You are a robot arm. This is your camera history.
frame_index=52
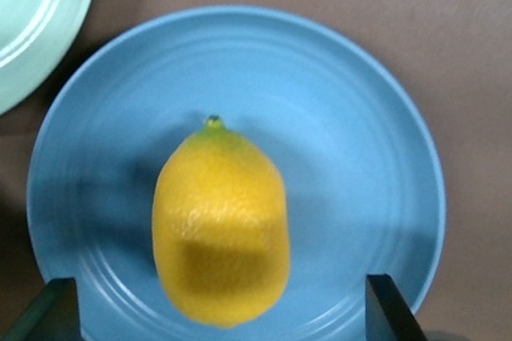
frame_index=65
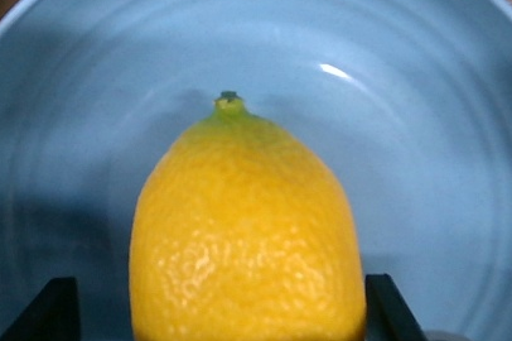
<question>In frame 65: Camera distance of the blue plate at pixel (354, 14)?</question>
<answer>14.5 cm</answer>
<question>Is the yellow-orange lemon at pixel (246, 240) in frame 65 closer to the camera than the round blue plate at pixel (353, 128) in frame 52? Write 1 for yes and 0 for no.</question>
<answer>1</answer>
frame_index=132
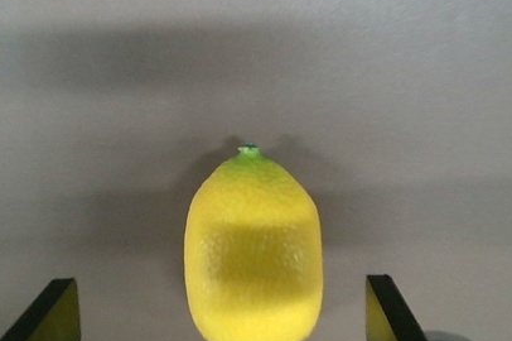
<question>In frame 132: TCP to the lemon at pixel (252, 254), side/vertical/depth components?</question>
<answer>Right by 1.0 cm, up by 0.0 cm, forward by 2.2 cm</answer>
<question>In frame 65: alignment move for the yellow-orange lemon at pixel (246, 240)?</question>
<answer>Right by 0.8 cm, up by 3.8 cm</answer>
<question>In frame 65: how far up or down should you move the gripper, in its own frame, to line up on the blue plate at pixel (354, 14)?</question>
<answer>Up by 8.8 cm</answer>
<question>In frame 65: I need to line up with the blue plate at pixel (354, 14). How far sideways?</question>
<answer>Right by 4.0 cm</answer>
